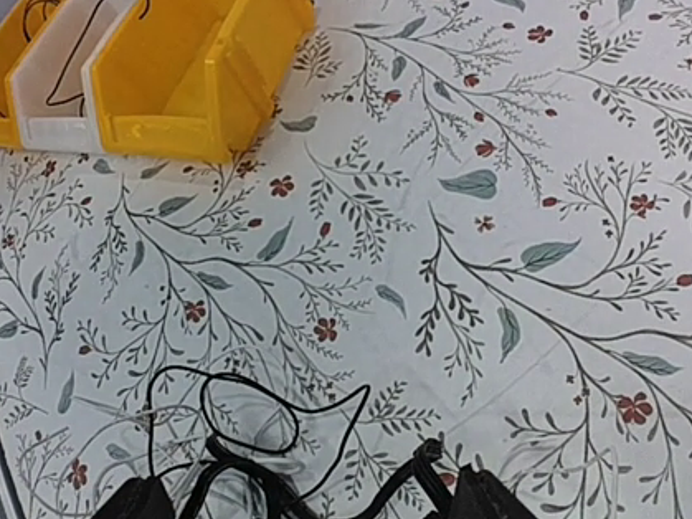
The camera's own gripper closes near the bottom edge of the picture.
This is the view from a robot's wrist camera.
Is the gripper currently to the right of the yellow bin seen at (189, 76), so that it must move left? Yes.
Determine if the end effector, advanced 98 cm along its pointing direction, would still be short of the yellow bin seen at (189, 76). No.
